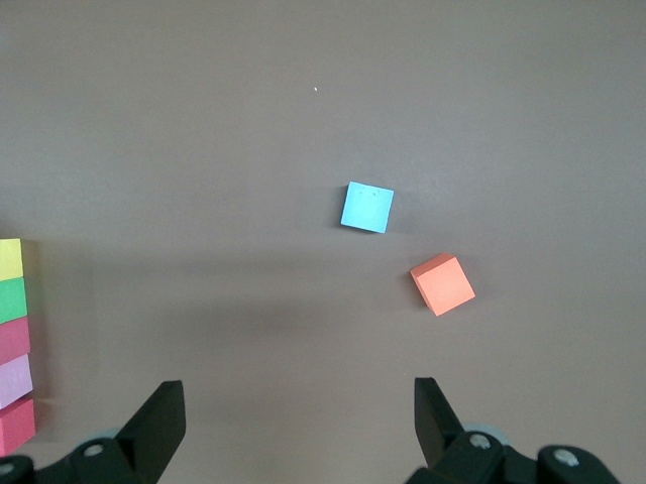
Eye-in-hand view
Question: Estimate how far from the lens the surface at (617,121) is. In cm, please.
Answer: 56.8

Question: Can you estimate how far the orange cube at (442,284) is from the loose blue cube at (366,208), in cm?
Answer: 14.9

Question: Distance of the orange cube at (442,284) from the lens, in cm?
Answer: 53.7

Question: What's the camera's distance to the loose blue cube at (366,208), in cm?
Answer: 52.8

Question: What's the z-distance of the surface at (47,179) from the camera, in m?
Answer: 0.593

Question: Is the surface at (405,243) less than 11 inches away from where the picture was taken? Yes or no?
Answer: no

